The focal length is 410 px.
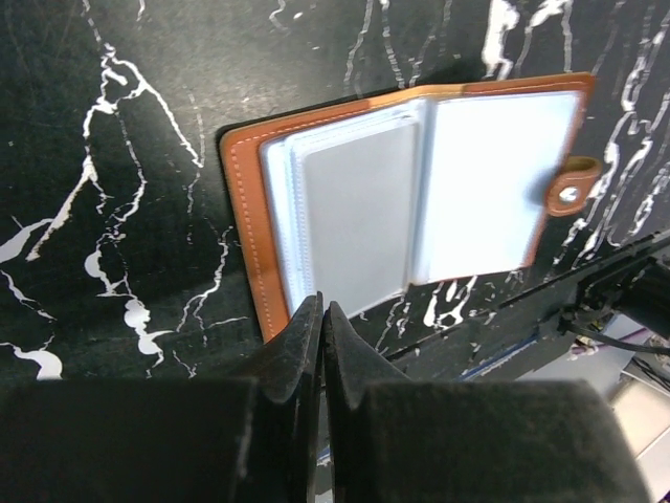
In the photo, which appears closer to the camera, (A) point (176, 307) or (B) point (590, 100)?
(A) point (176, 307)

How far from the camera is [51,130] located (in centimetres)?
10.8

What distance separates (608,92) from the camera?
23.8 cm

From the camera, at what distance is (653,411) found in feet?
2.31

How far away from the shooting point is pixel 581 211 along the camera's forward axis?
0.980 feet

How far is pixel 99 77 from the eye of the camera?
0.355 feet

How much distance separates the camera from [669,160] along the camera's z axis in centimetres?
33.7

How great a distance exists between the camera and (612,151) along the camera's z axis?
27.7cm

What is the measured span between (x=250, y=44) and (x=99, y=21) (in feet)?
0.13

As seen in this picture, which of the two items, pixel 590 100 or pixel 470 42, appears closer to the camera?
pixel 470 42

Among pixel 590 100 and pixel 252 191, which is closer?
pixel 252 191

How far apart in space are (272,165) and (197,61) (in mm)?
38

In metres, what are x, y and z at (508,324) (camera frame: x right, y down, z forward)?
(0.149, 0.057, 0.336)

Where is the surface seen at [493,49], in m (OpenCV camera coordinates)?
(0.072, -0.088, 0.175)

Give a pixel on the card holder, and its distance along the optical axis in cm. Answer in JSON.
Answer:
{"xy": [419, 199], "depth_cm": 18.1}

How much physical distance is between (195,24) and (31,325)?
0.11m

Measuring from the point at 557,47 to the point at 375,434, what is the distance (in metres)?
0.23

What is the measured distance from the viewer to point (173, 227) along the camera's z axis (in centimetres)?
14.1
